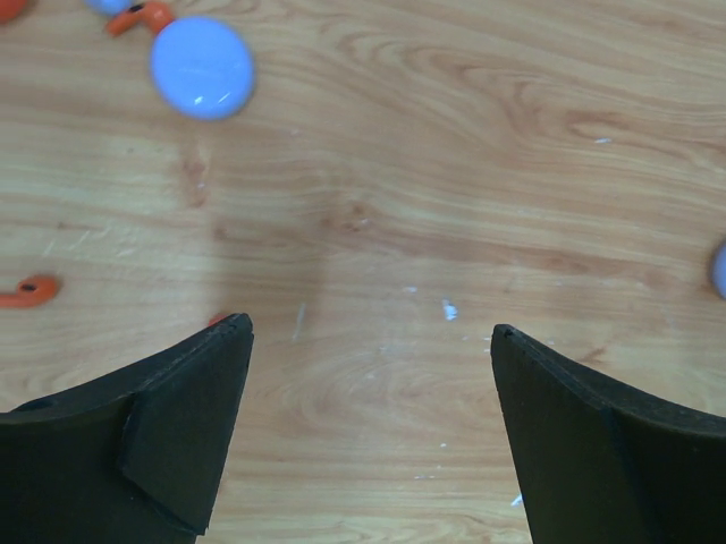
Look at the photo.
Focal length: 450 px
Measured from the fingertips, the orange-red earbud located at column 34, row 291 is 17.5 centimetres away.
